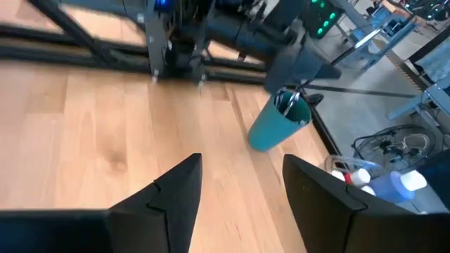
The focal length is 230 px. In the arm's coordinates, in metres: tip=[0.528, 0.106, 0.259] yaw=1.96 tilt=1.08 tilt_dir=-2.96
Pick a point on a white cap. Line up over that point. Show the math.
White cap: at (413, 180)
Going straight down, the gripper lands: below the image
Offset right in the image: about 0.366 m
Offset up in the image: about 0.107 m
Image right, in the arm's axes = (cos(yaw), sin(yaw)) = (cos(1.96), sin(1.96)) = (-0.379, 0.925)
Image up, in the arm's axes = (-sin(yaw), cos(yaw)) = (-0.925, -0.379)
Move = offset right * image right + offset up * image up = 0.366 * (-0.379, 0.925) + 0.107 * (-0.925, -0.379) = (-0.238, 0.298) m
Goal = tip + move = (0.528, 0.106) + (-0.238, 0.298) = (0.290, 0.404) m
Distance to move = sqrt((-0.238)^2 + 0.298^2) = 0.381 m
Lined up before moving (within 0.02 m)? 0.381 >= 0.02, so no
